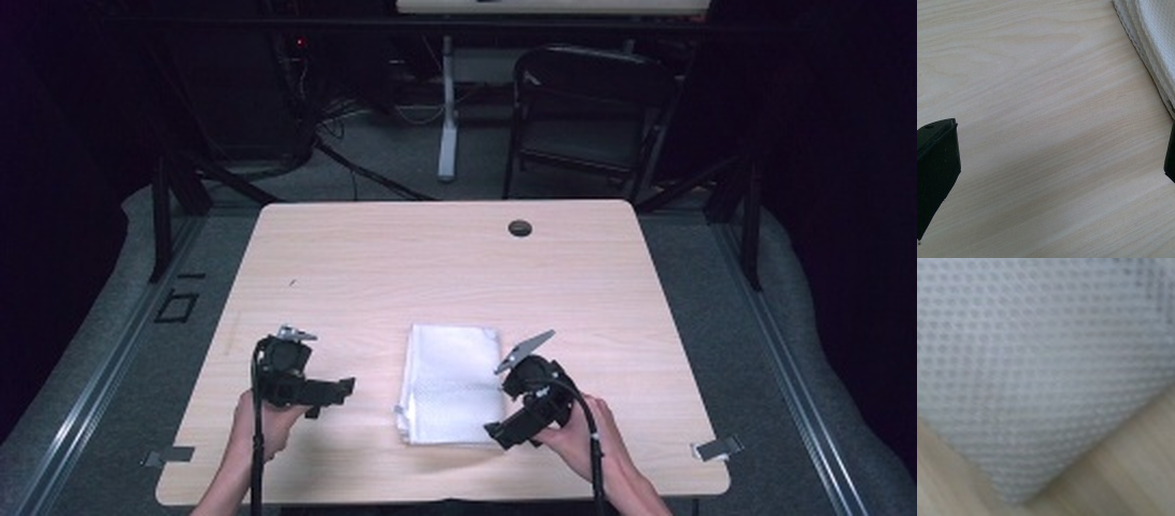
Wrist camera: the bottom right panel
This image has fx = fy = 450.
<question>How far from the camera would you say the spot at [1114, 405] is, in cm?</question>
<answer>Somewhere near 15.7 centimetres.</answer>
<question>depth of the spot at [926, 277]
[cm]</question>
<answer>Estimated at 15.0 centimetres.</answer>
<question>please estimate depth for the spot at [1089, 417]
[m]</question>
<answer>About 0.156 metres.</answer>
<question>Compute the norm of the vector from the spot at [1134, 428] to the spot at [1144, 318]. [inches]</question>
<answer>Approximately 1.6 inches.</answer>
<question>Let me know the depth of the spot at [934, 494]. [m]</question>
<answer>Its depth is about 0.170 metres.</answer>
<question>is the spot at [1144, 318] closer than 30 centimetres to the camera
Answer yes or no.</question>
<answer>Yes.</answer>
